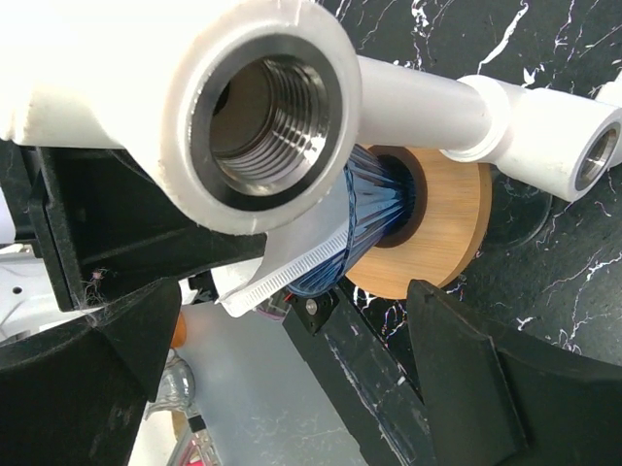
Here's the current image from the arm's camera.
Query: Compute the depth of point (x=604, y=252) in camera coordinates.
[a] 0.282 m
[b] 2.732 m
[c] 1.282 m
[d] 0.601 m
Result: [a] 0.282 m
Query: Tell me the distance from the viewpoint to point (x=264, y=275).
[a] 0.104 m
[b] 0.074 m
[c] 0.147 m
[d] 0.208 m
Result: [d] 0.208 m
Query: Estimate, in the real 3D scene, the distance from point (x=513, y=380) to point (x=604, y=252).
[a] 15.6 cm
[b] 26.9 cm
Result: [b] 26.9 cm
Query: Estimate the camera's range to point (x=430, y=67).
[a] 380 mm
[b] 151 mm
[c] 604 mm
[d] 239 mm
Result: [a] 380 mm
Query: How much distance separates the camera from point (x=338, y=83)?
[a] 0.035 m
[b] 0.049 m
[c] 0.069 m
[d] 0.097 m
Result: [c] 0.069 m
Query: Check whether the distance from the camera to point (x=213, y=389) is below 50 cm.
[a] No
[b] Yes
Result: [a] No
